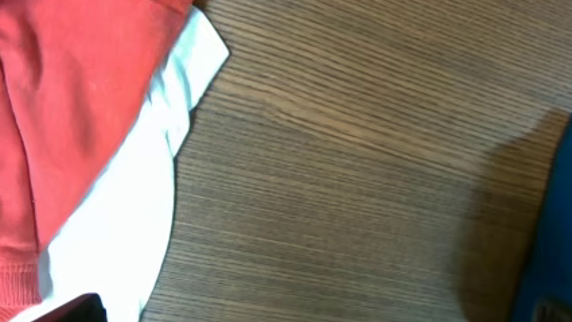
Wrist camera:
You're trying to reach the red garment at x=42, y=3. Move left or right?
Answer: left
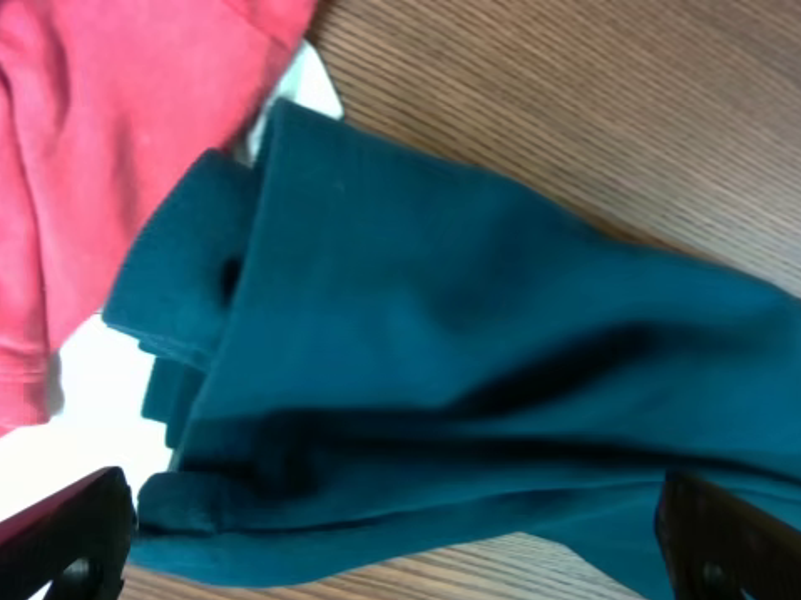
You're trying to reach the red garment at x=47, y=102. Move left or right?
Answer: left
